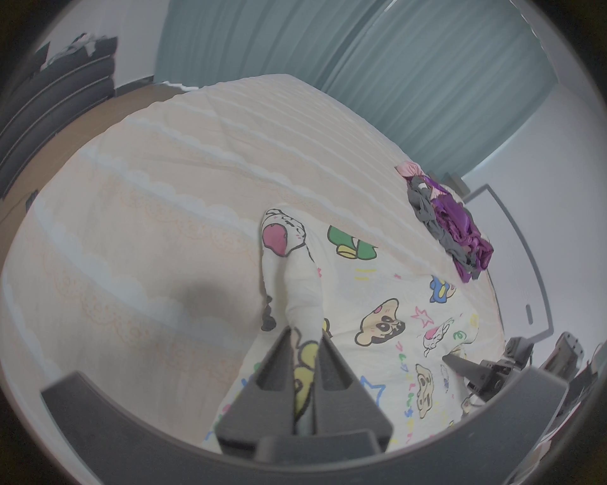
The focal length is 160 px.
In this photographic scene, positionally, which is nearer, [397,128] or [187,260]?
[187,260]

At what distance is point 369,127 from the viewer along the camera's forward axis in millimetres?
736

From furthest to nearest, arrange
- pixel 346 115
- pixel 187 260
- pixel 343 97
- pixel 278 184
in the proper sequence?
pixel 343 97, pixel 346 115, pixel 278 184, pixel 187 260

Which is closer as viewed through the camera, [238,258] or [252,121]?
[238,258]

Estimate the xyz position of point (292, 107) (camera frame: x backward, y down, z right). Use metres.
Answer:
(-0.332, -0.334, -0.027)

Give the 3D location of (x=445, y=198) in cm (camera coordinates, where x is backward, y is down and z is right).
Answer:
(-39.7, -13.6, 43.8)

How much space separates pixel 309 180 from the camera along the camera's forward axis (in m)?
0.193

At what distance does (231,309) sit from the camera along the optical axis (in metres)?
0.089

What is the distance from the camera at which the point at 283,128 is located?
24.0cm

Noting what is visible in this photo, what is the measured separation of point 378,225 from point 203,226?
0.213m

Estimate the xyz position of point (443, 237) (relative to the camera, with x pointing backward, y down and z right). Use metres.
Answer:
(-0.366, -0.014, 0.388)

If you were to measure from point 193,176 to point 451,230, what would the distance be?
57.1 centimetres

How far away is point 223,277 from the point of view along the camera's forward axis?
9.6 centimetres

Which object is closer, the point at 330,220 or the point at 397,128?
the point at 330,220

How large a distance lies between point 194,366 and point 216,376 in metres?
0.012

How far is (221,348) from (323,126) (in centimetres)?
44.7

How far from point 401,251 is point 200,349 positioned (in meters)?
0.255

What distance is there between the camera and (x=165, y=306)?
0.071 m

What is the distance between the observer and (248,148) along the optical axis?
0.172 meters

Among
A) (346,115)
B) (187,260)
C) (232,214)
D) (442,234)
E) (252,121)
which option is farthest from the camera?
(346,115)

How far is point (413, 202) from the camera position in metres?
0.367

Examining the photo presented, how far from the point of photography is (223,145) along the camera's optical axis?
156 mm

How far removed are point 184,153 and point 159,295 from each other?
5.26 inches
